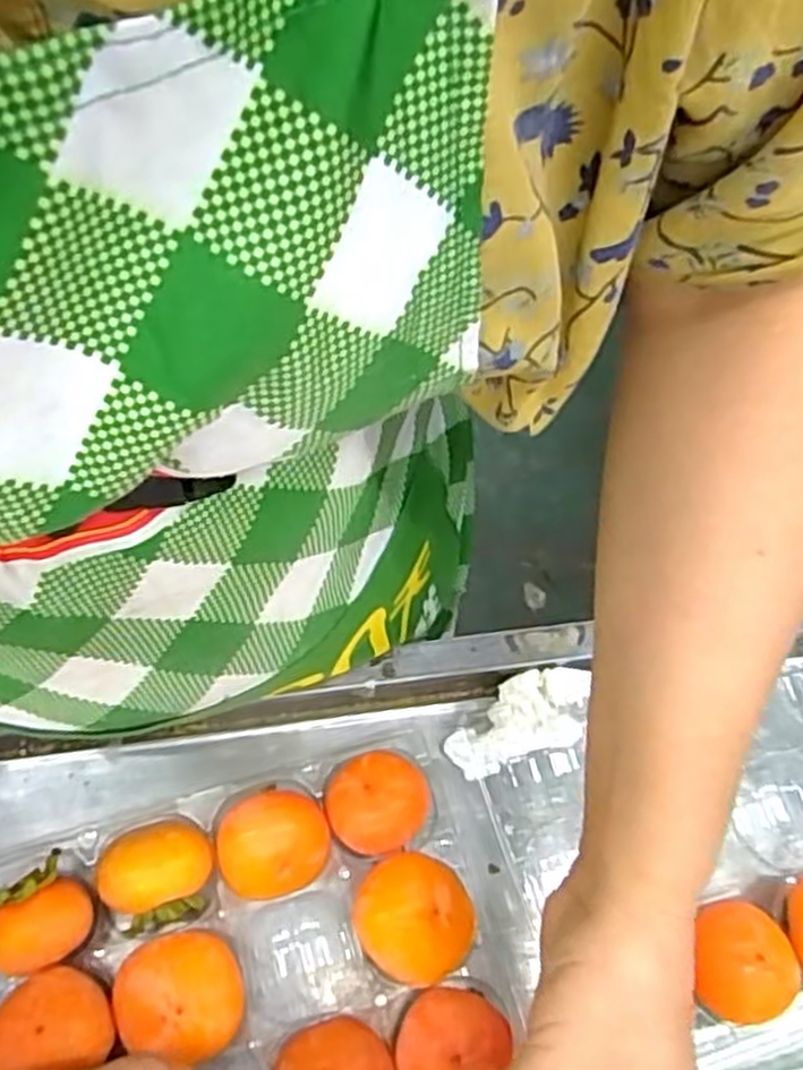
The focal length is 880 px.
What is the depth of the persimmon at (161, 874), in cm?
39.9
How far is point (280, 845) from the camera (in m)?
0.38
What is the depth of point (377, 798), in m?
0.40
